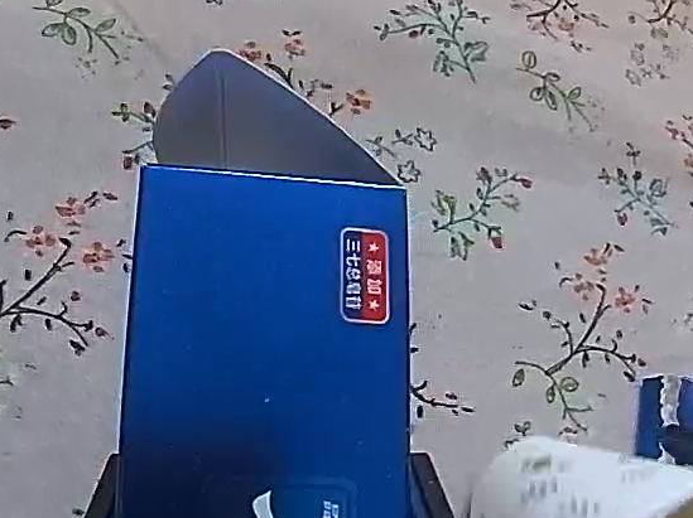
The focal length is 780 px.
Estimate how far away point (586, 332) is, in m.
0.282
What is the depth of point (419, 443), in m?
0.250
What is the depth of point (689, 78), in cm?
35.6
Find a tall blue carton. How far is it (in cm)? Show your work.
Pixel: (263, 400)
Endpoints: (121, 465), (407, 477)
Size in the image = √((407 − 121)² + (477 − 465)²) = 286 px
Physical size ≈ 3.8 cm
Depth = focal length × physical size / size in the image = 780 × 3.8 / 286 = 10.4 cm
